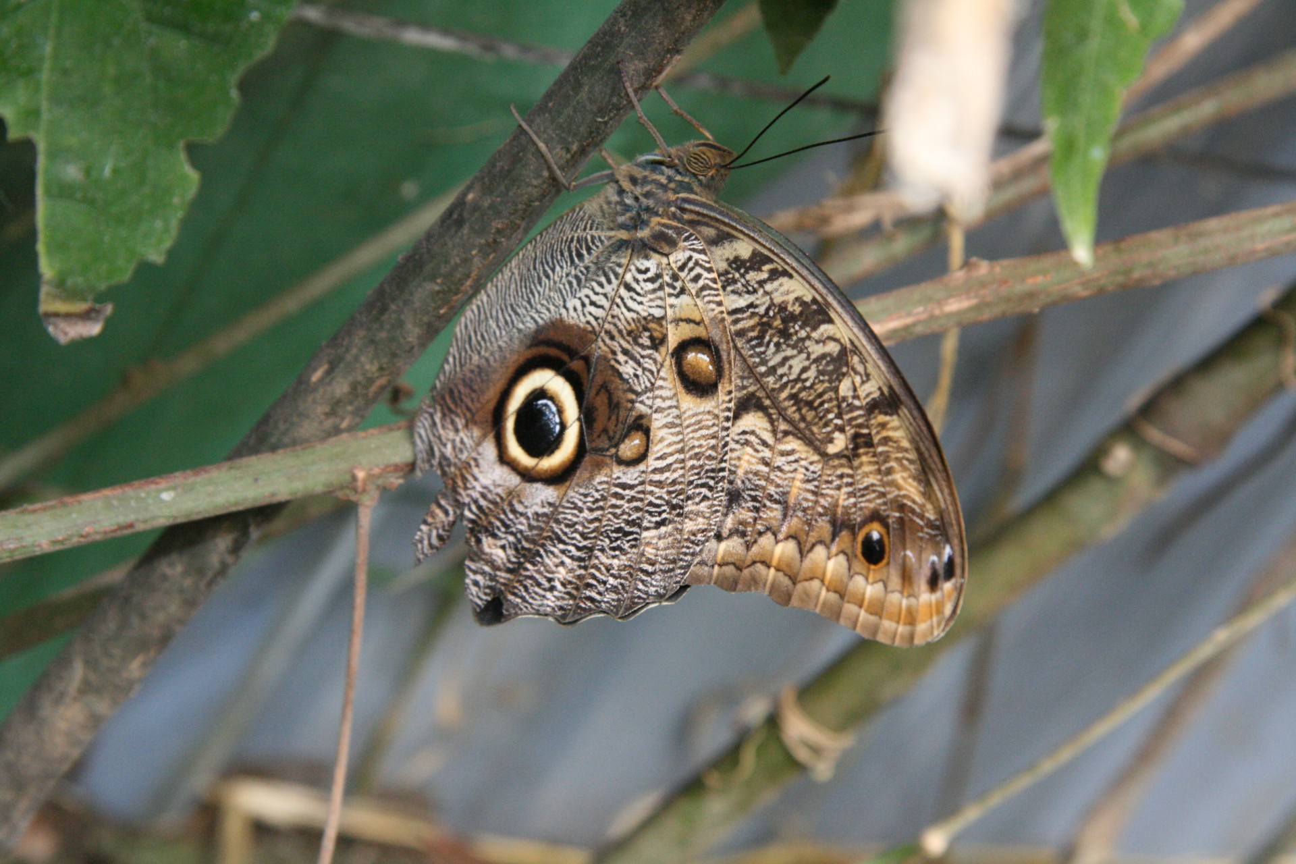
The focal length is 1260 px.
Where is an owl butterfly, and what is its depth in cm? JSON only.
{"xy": [683, 425], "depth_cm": 18.4}
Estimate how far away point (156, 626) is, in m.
0.172
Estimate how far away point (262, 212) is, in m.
0.254
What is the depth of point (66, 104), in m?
0.146
